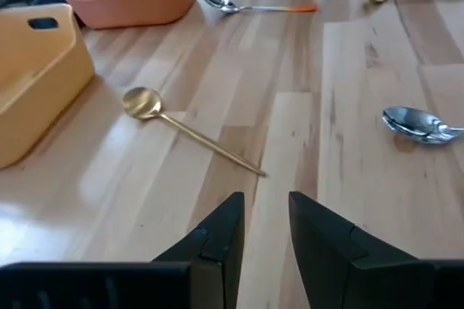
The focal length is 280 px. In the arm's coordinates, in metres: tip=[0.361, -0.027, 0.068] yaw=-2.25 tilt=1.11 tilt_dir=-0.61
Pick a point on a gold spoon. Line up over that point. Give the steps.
Gold spoon: pixel (191, 135)
Spot straight below the gripper: (281, 278)
Gap right in the image ≈ -0.070 m
Gap up in the image ≈ 0.133 m
Image right, in the arm's axes = (cos(yaw), sin(yaw)) = (cos(-2.25), sin(-2.25)) = (-0.628, -0.778)
Image up, in the arm's axes = (-sin(yaw), cos(yaw)) = (0.778, -0.628)
Move = gap right × image right + gap up × image up = -0.070 × (-0.628, -0.778) + 0.133 × (0.778, -0.628) = (0.147, -0.029) m
Goal = tip + move = (0.361, -0.027) + (0.147, -0.029) = (0.508, -0.056) m
Length of the move = √(0.147² + (-0.029)²) = 0.150 m
Lined up already (within 0.02 m)? 0.150 ≥ 0.02, so no
